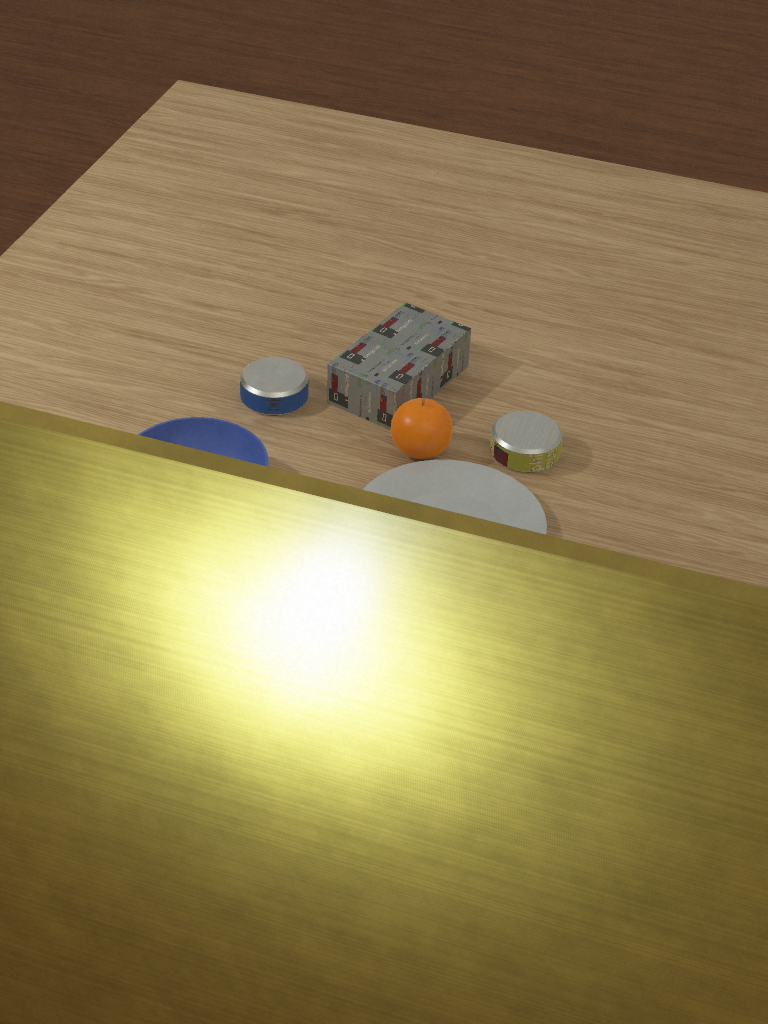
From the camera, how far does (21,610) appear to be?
151.1cm

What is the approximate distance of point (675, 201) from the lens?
2559 mm

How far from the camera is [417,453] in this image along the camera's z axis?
2.02 metres

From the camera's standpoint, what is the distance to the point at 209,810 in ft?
5.24

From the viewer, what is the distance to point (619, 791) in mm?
1400

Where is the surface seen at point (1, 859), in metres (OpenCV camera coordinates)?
(-0.394, 0.358, 1.762)

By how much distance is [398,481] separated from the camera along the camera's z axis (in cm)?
199.7

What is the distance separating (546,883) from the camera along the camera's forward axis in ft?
4.92

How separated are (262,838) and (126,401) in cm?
71.5

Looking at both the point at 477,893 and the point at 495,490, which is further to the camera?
the point at 495,490

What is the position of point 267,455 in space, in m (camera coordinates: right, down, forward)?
(-0.134, -0.065, 1.961)

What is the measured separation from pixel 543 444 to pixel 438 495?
143 millimetres

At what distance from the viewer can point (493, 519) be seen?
6.440 ft

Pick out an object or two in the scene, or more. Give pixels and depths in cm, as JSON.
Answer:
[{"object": "can", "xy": [526, 441], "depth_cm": 202.8}]

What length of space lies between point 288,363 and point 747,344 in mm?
618

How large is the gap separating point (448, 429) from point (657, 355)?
37.3 centimetres

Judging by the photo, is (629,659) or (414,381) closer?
(629,659)

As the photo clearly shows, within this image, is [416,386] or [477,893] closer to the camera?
[477,893]
